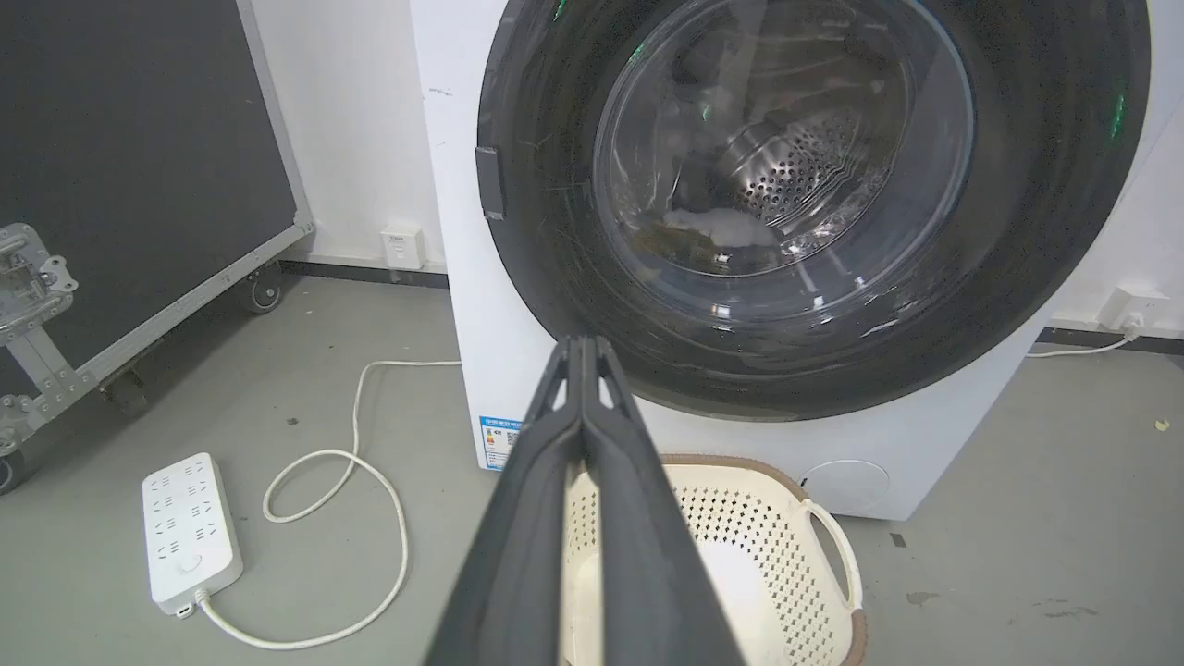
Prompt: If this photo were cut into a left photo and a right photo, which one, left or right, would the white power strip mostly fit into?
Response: left

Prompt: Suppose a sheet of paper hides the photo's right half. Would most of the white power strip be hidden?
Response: no

